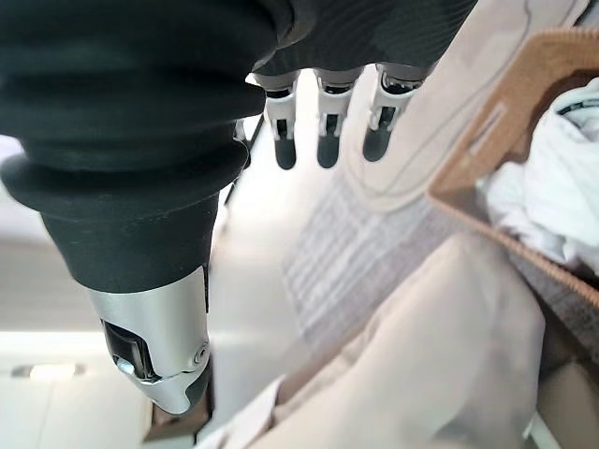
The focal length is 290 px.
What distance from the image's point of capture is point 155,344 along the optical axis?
0.07 meters

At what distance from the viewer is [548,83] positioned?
447 millimetres

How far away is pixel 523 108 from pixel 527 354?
1.218 feet

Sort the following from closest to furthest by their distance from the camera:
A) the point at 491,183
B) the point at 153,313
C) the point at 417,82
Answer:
the point at 153,313, the point at 417,82, the point at 491,183

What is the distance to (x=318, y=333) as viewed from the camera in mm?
1050

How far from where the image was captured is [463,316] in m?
0.37

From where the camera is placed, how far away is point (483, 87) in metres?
0.68

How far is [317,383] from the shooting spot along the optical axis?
0.62 m

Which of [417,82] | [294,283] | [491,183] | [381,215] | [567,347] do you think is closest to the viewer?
[417,82]

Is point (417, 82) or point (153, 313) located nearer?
point (153, 313)

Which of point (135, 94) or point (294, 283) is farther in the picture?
point (294, 283)

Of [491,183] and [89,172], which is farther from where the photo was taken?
[491,183]

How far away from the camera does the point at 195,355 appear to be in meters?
0.08

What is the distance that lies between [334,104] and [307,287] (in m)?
1.05

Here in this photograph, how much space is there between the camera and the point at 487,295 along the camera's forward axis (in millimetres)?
383

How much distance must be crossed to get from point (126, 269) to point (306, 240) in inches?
45.95

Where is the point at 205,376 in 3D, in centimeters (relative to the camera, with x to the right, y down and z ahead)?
(-2.6, 4.4, 9.3)

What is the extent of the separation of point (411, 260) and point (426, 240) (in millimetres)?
64

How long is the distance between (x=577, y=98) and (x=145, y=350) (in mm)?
527

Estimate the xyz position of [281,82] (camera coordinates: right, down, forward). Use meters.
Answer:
(-0.002, -0.059, 0.112)

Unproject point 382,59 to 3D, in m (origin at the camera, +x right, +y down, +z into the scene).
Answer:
(0.034, -0.063, 0.104)

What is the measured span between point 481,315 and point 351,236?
62.3cm

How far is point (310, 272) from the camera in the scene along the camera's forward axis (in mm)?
1160
